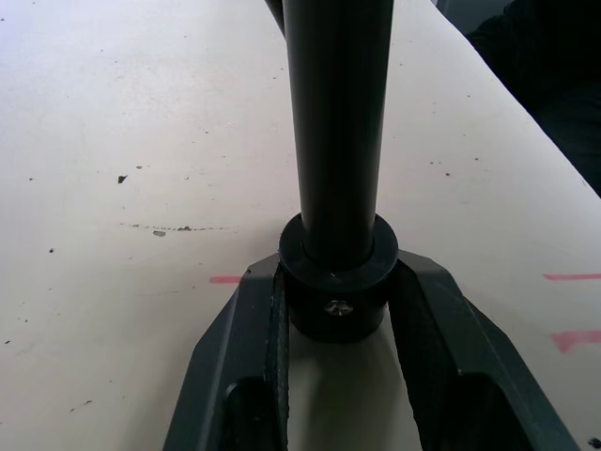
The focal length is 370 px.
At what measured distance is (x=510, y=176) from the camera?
0.129 meters

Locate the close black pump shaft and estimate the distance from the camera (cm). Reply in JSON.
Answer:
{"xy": [337, 122], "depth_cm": 5.9}

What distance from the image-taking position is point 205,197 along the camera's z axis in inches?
4.85

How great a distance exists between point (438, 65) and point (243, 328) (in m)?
0.176

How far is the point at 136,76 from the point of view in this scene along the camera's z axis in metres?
0.179

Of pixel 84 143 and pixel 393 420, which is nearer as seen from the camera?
pixel 393 420

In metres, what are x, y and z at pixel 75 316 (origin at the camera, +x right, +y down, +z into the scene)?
(-0.058, 0.024, 0.093)

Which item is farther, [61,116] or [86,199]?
[61,116]

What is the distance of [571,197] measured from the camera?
4.79 inches

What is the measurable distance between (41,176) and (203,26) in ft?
0.457

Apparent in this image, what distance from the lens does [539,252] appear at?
4.18 inches

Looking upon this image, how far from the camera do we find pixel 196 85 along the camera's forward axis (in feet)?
0.570

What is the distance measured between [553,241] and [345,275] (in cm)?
7.3

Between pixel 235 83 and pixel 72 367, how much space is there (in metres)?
0.136

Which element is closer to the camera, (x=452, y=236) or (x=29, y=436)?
(x=29, y=436)

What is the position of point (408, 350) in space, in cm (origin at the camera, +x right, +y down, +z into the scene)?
(2.2, 2.7, 7.7)

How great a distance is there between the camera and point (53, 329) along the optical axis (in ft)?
0.298

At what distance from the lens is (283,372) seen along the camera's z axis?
7.1cm
